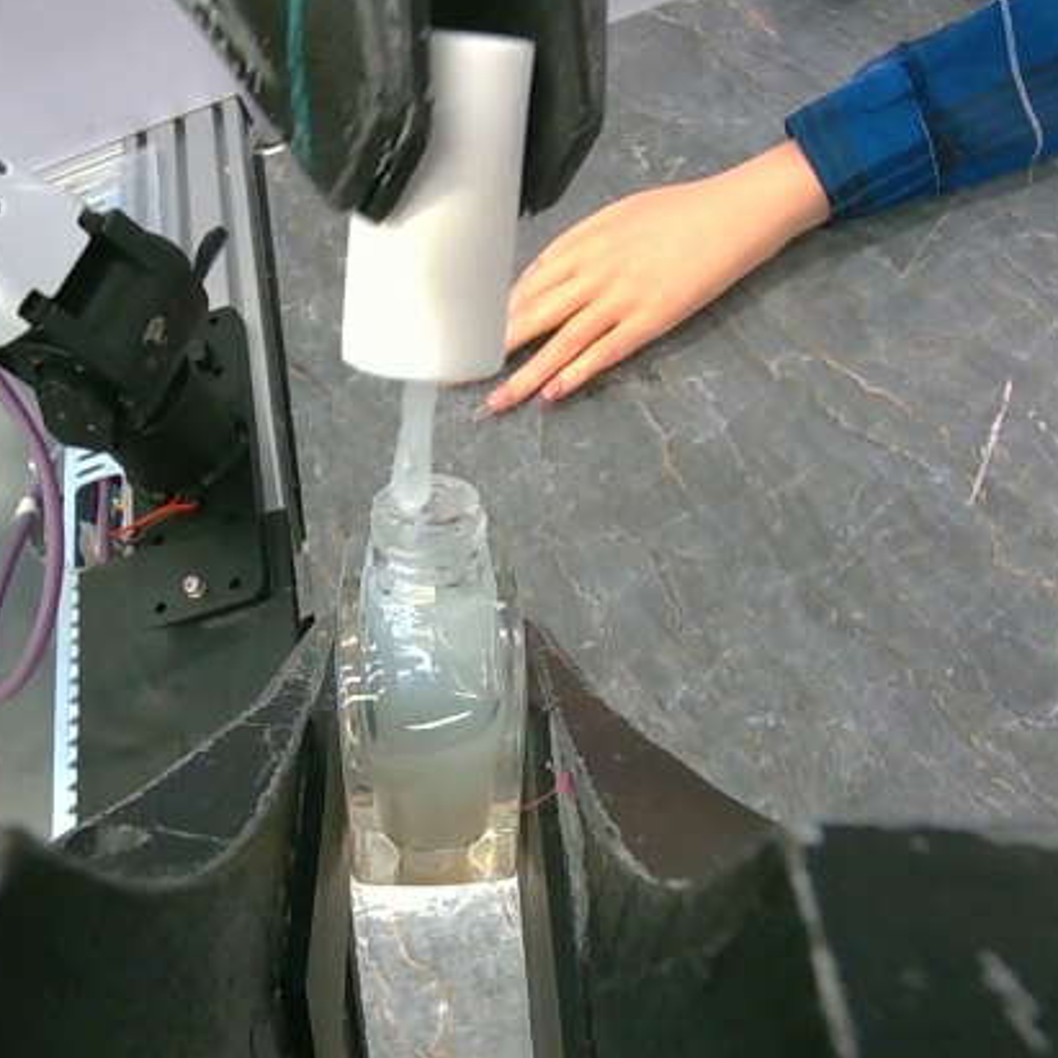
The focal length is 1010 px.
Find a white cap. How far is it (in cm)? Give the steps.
Position in the image: (438, 209)
Edges: (417, 379), (454, 31)
Span in pixels = √((454 - 417)² + (379 - 31)²) = 350 px
Real span ≈ 3.0 cm
Distance = focal length × real span / span in pixels = 1010 × 3.0 / 350 = 8.7 cm
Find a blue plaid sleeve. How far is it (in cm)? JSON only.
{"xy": [1036, 68], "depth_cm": 45.8}
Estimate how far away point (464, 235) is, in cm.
9.0
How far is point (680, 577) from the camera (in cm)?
43.8
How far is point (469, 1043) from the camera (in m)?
0.367
